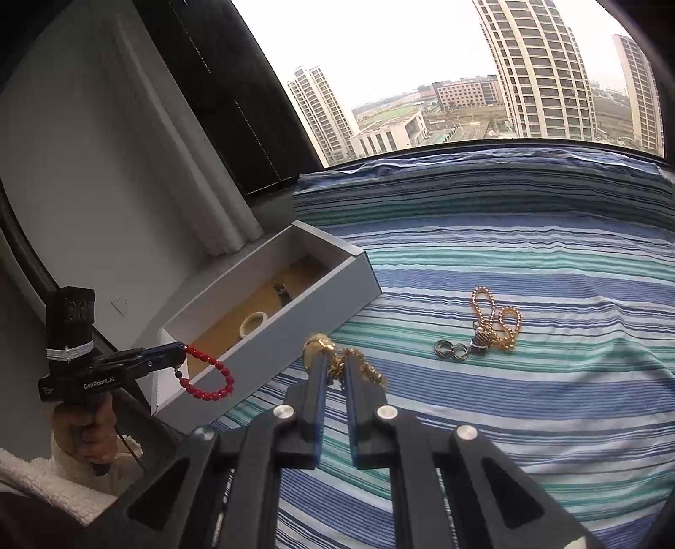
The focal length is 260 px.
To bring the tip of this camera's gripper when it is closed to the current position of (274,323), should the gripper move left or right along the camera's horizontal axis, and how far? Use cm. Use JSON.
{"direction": "left", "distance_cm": 9.6}

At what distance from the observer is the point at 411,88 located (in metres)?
0.563

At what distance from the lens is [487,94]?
1.520 ft

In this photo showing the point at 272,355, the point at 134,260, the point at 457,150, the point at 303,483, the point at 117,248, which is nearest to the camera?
the point at 303,483

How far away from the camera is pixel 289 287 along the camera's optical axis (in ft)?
2.153

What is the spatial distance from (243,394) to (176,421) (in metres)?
0.146

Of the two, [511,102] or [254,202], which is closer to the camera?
[511,102]

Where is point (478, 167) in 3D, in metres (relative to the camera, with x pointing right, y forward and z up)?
(0.344, 0.498, 0.294)

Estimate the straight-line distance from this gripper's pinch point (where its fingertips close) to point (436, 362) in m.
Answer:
0.278

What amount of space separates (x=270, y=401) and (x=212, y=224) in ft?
2.660

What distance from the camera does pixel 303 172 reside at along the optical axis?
0.916 meters

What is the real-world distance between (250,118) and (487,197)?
87.8 cm

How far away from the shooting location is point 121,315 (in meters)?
0.859

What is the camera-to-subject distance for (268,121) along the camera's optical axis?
0.799m

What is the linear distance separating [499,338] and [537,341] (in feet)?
0.212

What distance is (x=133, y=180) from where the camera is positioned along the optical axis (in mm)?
832

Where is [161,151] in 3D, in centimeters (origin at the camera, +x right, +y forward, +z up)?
(-69.9, 75.8, 56.4)

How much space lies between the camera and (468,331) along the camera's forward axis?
363 millimetres

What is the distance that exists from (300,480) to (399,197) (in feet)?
2.203

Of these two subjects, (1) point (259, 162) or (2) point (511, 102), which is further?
(1) point (259, 162)

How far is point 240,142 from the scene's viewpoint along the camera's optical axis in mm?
920

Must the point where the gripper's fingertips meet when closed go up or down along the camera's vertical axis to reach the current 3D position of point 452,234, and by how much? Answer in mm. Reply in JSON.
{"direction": "up", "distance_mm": 166}

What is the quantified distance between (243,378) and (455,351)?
1.137 feet

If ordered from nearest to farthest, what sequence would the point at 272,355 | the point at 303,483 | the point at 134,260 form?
the point at 303,483
the point at 272,355
the point at 134,260

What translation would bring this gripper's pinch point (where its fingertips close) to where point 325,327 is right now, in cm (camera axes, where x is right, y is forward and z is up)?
(-1.7, 32.6, -2.7)

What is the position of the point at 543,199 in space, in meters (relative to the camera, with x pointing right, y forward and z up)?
(0.496, 0.439, 0.217)
